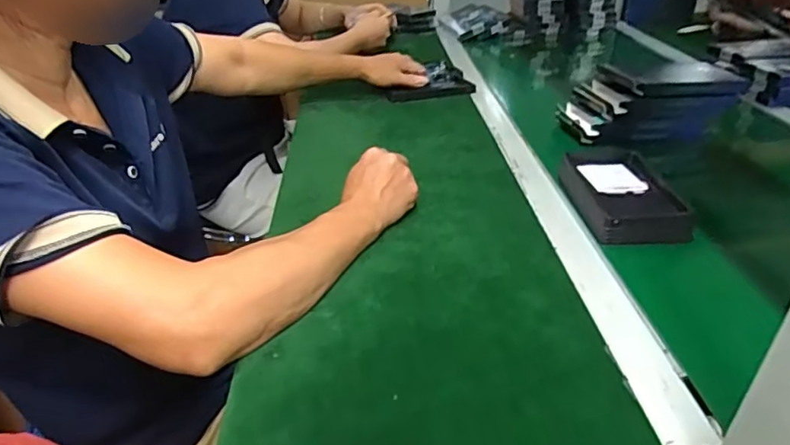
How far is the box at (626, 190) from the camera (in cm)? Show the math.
Endpoints: (563, 157), (692, 239)
True size ≈ 17.3 cm
Size in the image = √((692 - 563)² + (239 - 157)²) = 153 px
Focal length ≈ 570 px
Depth = focal length · true size / size in the image = 570 · 17.3 / 153 = 64.5 cm
